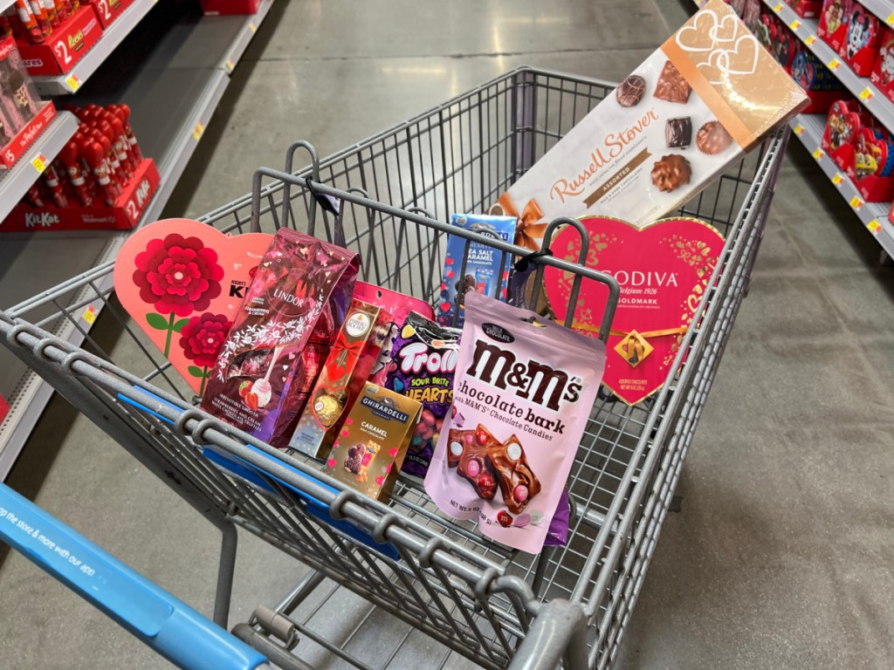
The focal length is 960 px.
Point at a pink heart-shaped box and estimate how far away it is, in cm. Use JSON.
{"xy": [645, 293], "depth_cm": 101.9}
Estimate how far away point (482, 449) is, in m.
0.851
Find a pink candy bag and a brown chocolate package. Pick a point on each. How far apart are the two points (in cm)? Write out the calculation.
Pink candy bag: pixel (513, 420), depth ≈ 83.6 cm
Brown chocolate package: pixel (282, 337), depth ≈ 90.9 cm
Gap across the image ≈ 22.7 cm
Depth gap = 90.9 − 83.6 = 7.3 cm
Total distance = √(gap across the image² + depth gap²) = √(22.7² + 7.3²) = 23.8 cm
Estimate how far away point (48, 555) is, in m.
0.622
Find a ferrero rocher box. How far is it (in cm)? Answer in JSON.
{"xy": [340, 378], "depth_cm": 91.1}
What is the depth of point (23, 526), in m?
0.630
